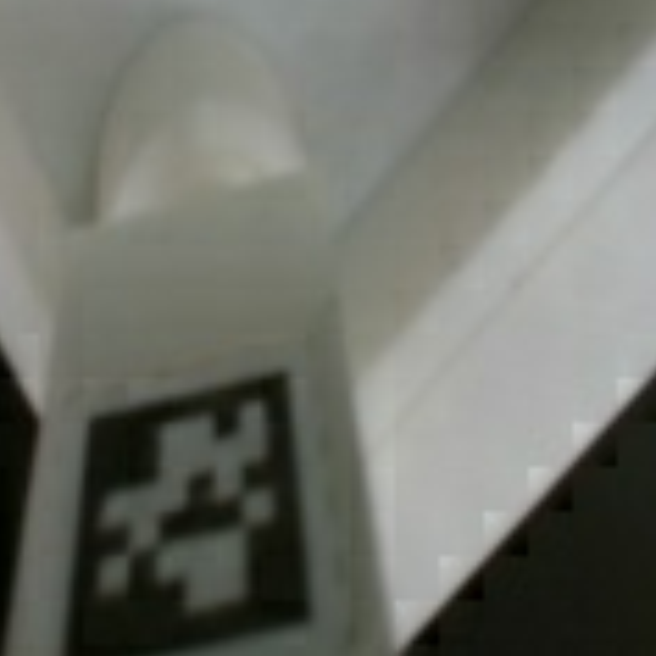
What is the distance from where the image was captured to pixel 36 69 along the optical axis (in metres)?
0.135

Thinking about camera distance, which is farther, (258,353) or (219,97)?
(219,97)

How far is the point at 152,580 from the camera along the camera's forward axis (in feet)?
0.251

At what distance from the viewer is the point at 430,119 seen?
153mm

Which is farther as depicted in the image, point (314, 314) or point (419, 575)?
point (419, 575)

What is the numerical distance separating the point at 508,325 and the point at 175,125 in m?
0.053

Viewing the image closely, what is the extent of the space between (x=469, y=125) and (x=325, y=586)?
82mm

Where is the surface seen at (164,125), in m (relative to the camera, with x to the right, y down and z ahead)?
(-0.024, -0.016, 0.124)

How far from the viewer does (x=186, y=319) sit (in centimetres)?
9.5

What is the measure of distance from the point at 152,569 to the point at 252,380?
0.056 feet

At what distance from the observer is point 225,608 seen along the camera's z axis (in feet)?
0.244

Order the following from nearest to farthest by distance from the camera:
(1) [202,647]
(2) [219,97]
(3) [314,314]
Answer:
(1) [202,647] < (3) [314,314] < (2) [219,97]

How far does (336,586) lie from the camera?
75 mm

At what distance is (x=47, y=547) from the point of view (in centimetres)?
7.9

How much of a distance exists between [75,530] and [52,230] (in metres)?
0.061

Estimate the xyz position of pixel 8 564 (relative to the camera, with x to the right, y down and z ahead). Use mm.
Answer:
(-58, 24, 155)

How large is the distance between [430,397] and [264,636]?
6.7 centimetres

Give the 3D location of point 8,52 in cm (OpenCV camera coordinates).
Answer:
(-5.0, -2.4, 13.3)

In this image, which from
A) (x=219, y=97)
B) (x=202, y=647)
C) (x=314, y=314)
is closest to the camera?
(x=202, y=647)

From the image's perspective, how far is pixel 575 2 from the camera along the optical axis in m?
0.146

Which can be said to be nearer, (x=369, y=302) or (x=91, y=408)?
(x=91, y=408)

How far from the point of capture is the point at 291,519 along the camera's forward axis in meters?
0.079

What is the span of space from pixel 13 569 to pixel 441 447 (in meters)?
0.078
